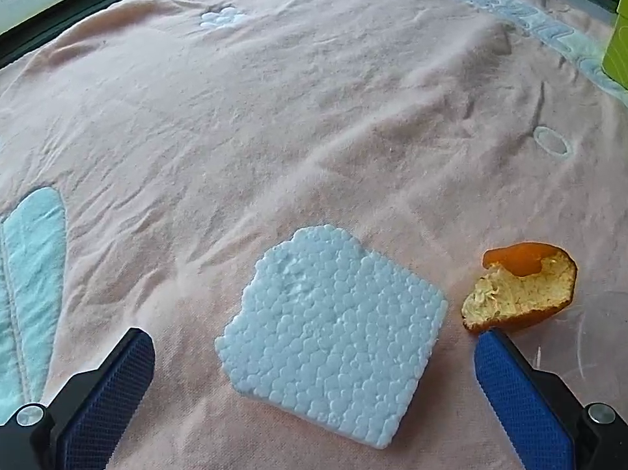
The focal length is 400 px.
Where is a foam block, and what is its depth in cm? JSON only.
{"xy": [331, 336], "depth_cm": 11.8}
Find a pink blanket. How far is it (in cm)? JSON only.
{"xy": [259, 99], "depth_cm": 22.7}
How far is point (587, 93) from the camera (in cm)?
23.7
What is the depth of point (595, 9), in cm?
35.6
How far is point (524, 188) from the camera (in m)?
0.183
